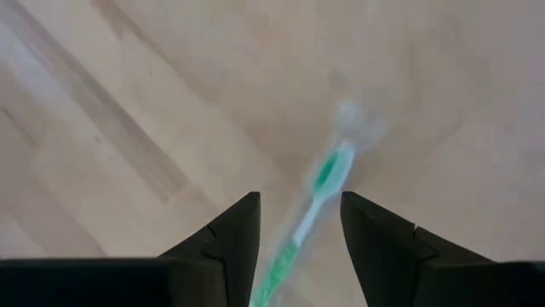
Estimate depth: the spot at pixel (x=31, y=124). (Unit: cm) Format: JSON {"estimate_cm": 21}
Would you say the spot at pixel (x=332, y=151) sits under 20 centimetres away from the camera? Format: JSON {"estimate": true}
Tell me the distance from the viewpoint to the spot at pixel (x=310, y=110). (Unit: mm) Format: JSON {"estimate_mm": 156}
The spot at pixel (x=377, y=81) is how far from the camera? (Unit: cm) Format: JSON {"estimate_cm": 14}
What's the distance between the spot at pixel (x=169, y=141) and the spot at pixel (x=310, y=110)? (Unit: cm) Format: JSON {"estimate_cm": 10}
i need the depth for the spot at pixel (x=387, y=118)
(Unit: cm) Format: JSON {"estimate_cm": 15}
